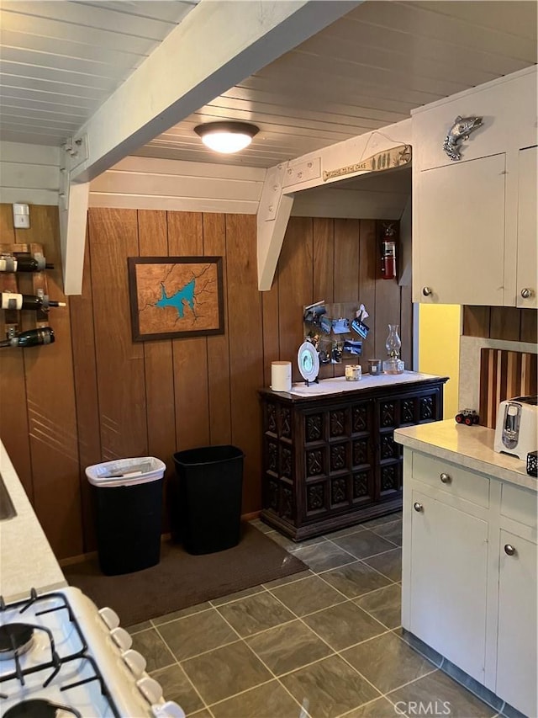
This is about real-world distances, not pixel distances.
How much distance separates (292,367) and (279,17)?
9.55 feet

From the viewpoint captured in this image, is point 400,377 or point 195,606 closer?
point 195,606

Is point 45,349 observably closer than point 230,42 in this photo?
No

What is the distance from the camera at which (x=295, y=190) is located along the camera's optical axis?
329 cm

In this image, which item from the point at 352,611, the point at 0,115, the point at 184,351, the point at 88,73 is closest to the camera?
the point at 88,73

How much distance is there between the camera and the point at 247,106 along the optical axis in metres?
2.22

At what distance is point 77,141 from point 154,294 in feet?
3.46

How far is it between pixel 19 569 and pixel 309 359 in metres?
2.54

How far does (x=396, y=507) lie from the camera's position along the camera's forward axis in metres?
3.84

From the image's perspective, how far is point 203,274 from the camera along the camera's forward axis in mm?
3496

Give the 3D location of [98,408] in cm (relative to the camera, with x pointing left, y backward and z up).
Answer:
(96, -325, -28)

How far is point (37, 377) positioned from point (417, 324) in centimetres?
275

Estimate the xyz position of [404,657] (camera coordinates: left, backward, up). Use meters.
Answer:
(-0.56, -2.37, -1.22)

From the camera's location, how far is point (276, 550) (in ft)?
10.9

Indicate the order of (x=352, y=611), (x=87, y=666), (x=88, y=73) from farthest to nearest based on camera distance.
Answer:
(x=352, y=611) > (x=88, y=73) > (x=87, y=666)

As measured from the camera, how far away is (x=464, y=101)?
214 centimetres

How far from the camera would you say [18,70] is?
5.84 ft

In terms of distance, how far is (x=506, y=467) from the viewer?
1.96 metres

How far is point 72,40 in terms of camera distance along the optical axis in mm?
1582

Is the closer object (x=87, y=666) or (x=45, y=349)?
(x=87, y=666)

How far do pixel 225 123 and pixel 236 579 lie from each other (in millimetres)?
2223

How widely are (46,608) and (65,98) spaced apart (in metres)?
1.69

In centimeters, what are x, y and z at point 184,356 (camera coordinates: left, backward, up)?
(51, -349, 2)
